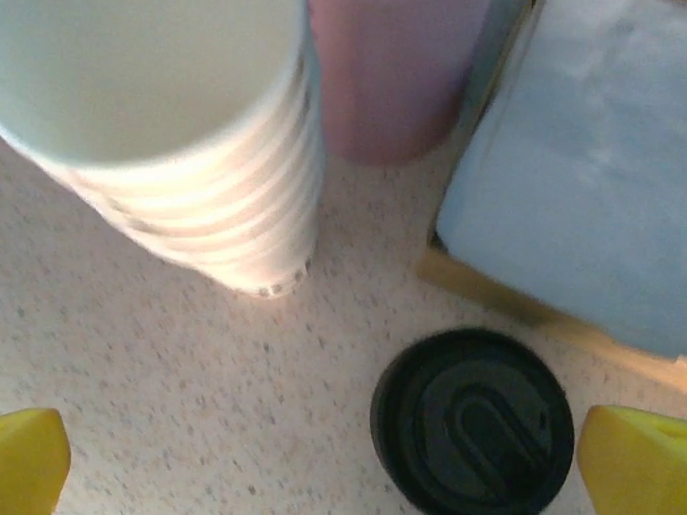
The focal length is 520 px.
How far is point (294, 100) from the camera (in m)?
0.13
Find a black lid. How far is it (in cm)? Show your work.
Position in the image: (474, 426)
Edges: (394, 483), (553, 377)
Span in pixels = √((553 − 394)² + (483 − 377)²) = 191 px
Actual span ≈ 8.6 cm
Distance = focal length × actual span / span in pixels = 520 × 8.6 / 191 = 23.4 cm
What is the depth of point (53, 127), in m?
0.14
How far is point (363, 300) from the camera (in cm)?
29.8
